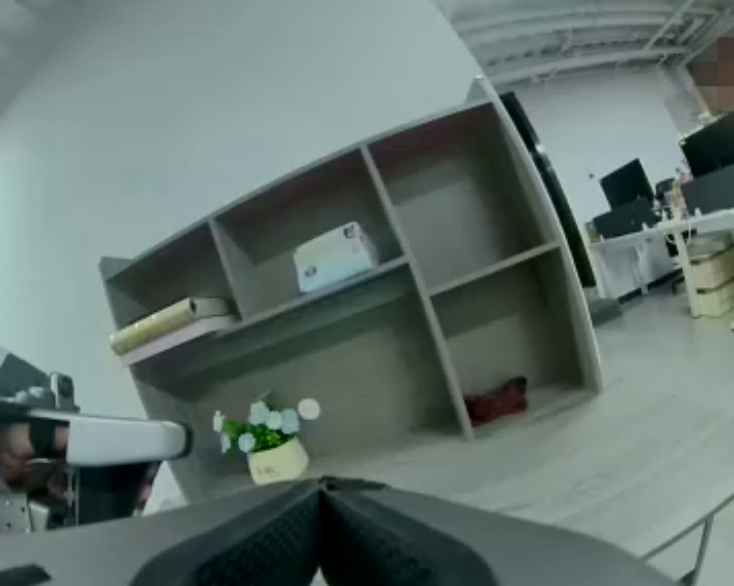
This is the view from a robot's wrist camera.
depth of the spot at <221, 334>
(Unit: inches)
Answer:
21.3
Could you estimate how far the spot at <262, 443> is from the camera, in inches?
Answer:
21.8
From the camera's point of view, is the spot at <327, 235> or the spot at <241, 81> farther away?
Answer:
spot at <241, 81>
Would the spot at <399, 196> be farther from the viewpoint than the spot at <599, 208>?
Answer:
nope
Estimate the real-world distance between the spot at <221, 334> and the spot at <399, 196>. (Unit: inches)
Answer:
18.2
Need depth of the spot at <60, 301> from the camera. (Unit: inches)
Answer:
28.3
